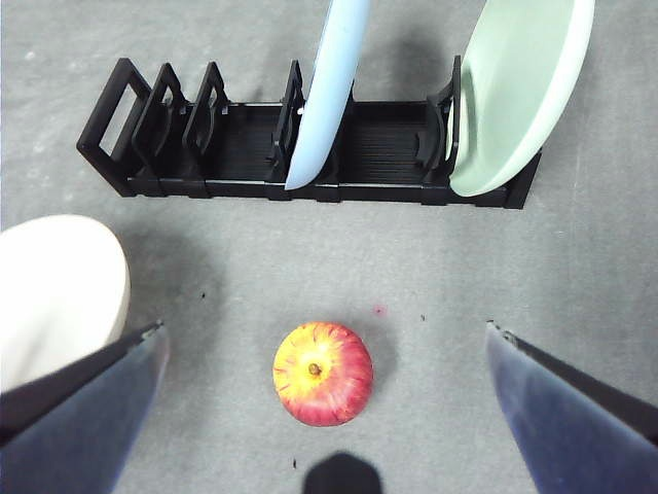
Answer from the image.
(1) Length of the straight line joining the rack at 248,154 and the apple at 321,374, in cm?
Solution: approximately 26 centimeters
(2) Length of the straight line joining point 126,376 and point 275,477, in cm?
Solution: approximately 28 centimeters
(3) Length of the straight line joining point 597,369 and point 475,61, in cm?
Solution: approximately 29 centimeters
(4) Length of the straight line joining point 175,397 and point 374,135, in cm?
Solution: approximately 31 centimeters
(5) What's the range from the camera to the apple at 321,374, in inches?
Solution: approximately 12 inches
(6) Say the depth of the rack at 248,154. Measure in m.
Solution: approximately 0.48 meters
